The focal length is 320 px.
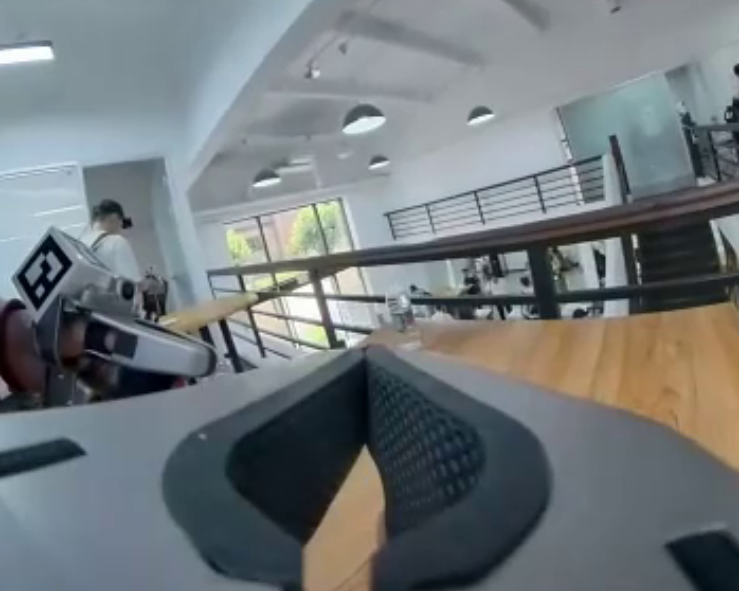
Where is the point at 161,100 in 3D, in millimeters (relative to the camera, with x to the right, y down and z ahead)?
(-2263, -1923, 2607)

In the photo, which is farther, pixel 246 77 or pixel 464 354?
pixel 246 77

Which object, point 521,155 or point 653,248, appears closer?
point 653,248

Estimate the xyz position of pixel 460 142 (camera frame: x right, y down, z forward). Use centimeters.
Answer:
(187.9, -299.6, 578.9)

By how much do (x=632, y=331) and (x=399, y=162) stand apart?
23.530ft

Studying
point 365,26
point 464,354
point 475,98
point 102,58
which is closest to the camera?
point 464,354

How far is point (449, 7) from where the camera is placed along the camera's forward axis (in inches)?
116.26

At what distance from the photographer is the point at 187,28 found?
213.0 cm

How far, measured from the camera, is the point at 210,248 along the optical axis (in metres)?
5.532

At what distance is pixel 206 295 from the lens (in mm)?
3328

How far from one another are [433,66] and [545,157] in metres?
2.605

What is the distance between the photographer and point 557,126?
452.5 cm

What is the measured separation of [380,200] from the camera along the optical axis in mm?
7391

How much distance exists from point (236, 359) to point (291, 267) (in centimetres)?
123.0

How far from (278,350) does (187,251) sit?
58.12 inches

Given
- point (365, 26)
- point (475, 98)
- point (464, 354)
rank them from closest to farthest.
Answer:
point (464, 354), point (365, 26), point (475, 98)

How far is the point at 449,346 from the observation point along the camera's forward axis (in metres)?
0.867

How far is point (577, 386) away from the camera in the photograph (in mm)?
541

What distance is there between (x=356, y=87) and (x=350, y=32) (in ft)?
4.729

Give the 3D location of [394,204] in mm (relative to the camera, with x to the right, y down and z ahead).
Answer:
(615, -2146, 7408)

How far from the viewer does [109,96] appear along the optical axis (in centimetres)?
227.8

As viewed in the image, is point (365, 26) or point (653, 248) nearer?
point (365, 26)

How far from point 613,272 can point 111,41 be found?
5829 millimetres
